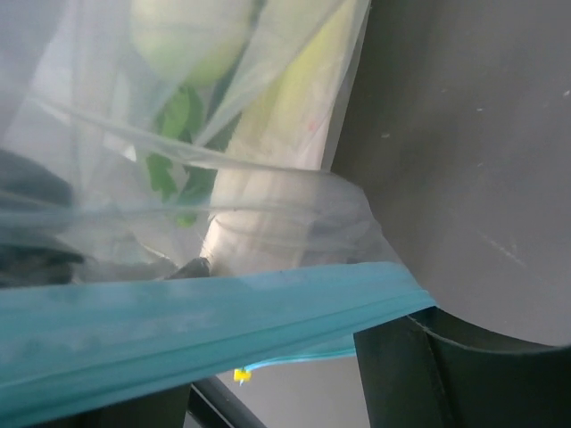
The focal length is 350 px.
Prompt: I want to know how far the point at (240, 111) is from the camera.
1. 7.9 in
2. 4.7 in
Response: 1

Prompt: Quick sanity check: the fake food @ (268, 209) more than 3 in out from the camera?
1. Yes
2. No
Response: 1

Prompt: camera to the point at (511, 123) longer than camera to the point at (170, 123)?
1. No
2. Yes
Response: 1

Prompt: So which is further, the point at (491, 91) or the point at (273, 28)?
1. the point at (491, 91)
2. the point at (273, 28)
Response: 2

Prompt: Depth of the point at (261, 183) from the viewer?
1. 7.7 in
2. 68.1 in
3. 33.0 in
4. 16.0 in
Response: 1

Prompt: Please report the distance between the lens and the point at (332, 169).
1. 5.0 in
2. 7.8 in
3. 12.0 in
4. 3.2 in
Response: 2

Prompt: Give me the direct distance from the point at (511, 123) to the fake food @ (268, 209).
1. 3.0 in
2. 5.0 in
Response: 2

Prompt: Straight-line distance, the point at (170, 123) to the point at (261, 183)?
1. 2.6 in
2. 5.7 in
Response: 1

